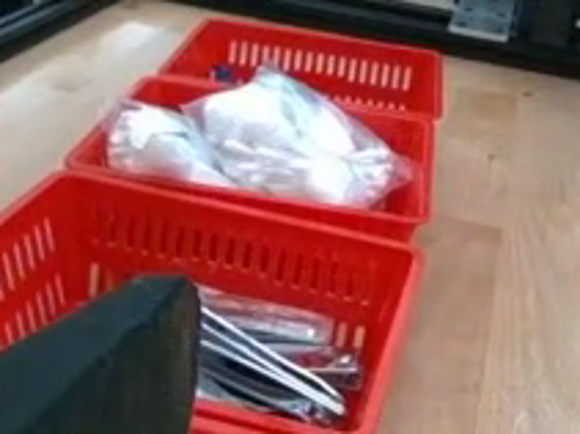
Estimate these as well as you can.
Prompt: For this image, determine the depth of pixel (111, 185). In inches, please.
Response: Approx. 14.3in

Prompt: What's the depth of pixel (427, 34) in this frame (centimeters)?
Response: Approx. 72.8cm

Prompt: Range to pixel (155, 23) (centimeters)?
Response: Approx. 72.6cm

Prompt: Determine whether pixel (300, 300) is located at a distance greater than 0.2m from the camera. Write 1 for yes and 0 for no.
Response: 1

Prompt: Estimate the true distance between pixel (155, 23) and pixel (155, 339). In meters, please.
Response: Approx. 0.663m

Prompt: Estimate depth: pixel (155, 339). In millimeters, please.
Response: Approx. 91mm

